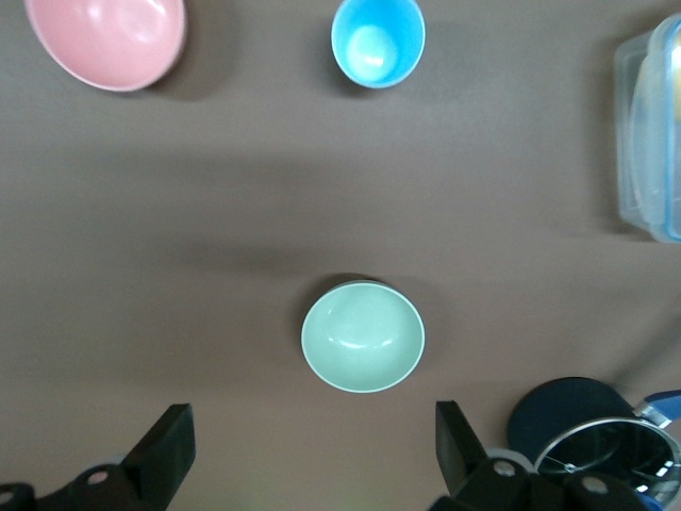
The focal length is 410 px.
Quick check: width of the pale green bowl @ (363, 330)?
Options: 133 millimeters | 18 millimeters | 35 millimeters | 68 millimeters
133 millimeters
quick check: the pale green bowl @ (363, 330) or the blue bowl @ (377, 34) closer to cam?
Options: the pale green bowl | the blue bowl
the blue bowl
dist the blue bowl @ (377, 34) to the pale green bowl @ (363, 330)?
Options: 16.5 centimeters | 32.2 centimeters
32.2 centimeters
